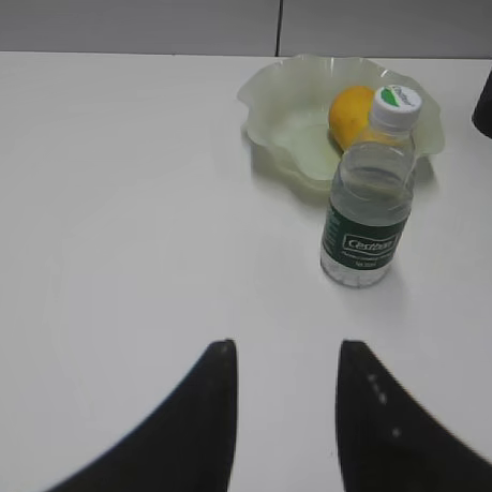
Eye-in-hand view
Keeping the camera still, which direction would the bottle at (x=371, y=198) have to move to be centred left-to-right in the image? Answer left or right. Return JSON.
Answer: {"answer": "left"}
Is the bottle at (x=371, y=198) too wide for a 9 cm grip? Return JSON.
Answer: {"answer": false}
